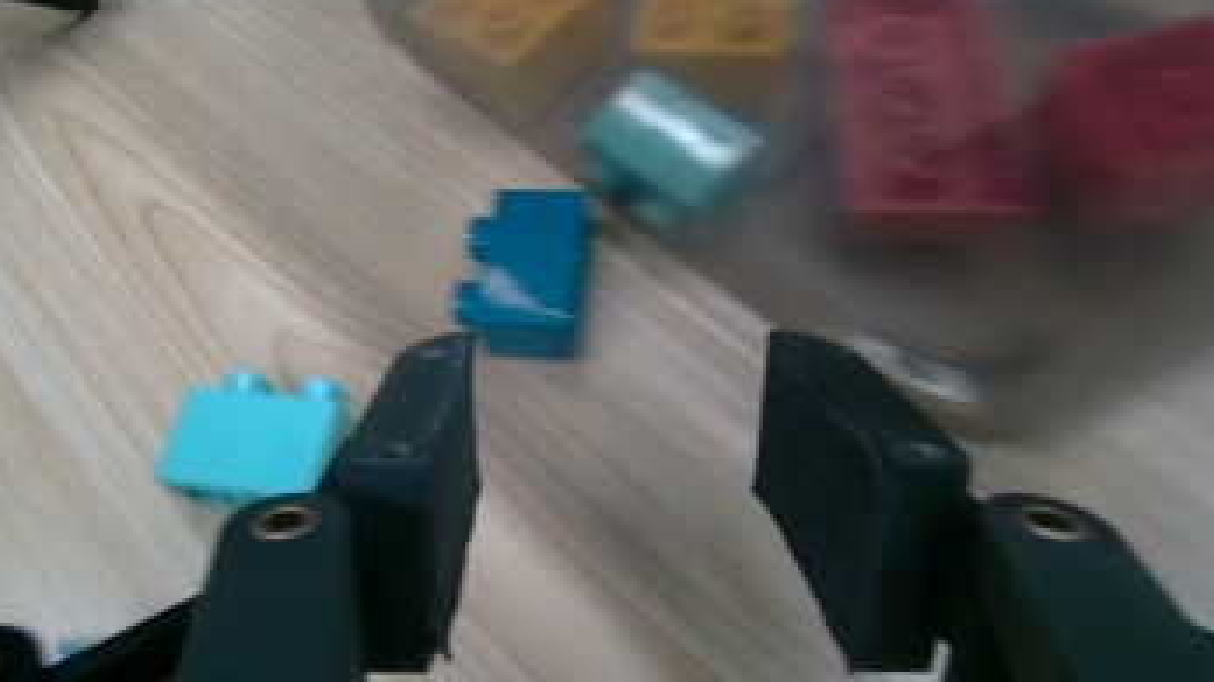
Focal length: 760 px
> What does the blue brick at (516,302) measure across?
20 millimetres.
